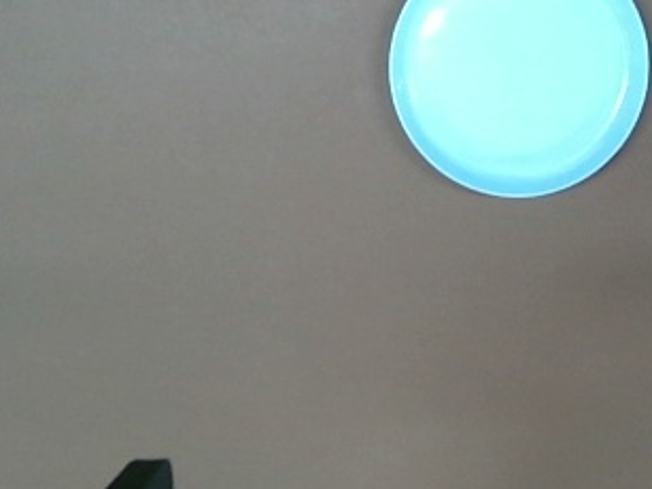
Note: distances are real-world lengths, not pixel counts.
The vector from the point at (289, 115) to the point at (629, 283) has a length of 28.9 cm.
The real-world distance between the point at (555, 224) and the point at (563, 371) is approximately 11.8 cm.
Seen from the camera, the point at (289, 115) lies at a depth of 63.2 cm.
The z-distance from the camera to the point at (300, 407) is 68.4 cm.
